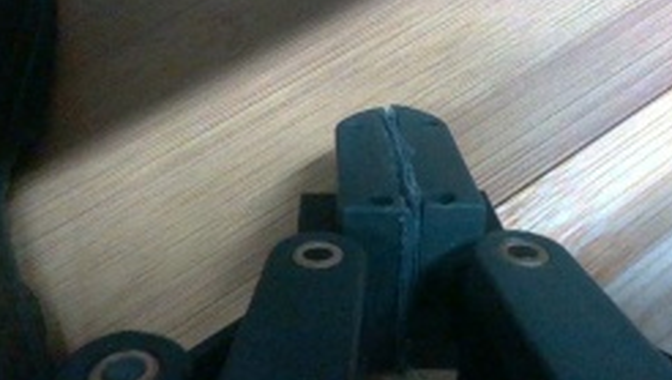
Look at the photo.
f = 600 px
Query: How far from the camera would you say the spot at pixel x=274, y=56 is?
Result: In camera coordinates, the spot at pixel x=274, y=56 has a depth of 135 mm.
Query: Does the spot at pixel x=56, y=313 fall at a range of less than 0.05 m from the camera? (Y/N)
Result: N
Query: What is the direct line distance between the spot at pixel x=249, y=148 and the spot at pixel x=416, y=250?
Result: A string stretched from the spot at pixel x=249, y=148 to the spot at pixel x=416, y=250 would measure 56 mm.
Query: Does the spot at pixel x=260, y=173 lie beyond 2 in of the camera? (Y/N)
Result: Y
